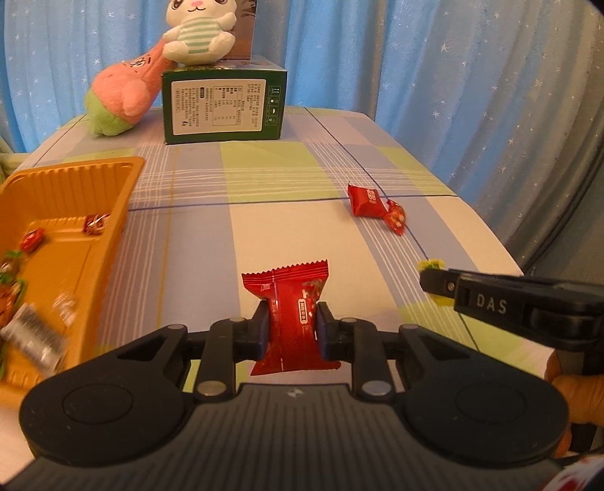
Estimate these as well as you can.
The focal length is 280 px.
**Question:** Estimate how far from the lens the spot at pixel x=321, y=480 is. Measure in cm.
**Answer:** approximately 3.4cm

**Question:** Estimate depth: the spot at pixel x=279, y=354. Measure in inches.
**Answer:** approximately 5.3in

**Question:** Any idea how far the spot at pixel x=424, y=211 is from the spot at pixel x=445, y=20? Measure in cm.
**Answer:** approximately 63.6cm

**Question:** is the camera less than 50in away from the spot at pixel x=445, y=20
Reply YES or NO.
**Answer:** YES

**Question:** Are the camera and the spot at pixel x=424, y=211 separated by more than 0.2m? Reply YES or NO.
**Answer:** YES

